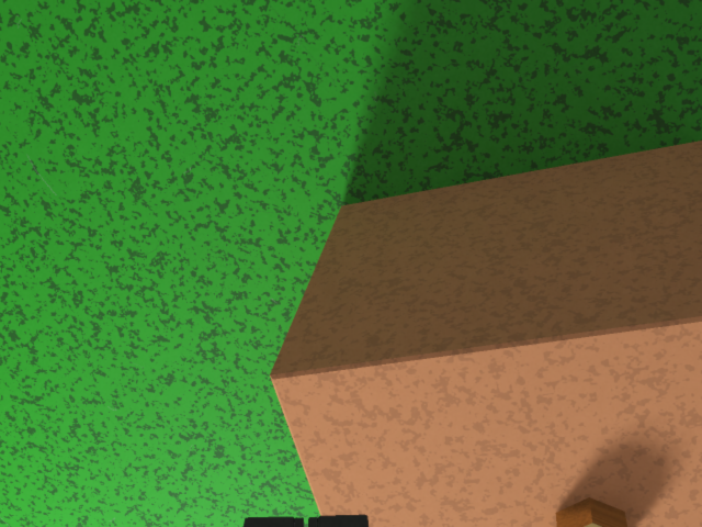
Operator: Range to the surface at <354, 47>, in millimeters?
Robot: 255mm.
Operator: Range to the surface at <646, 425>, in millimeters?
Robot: 183mm.
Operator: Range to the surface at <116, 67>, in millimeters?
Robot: 270mm.
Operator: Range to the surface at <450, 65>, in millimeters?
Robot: 252mm.
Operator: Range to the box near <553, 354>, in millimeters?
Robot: 178mm.
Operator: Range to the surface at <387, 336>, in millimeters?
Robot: 195mm.
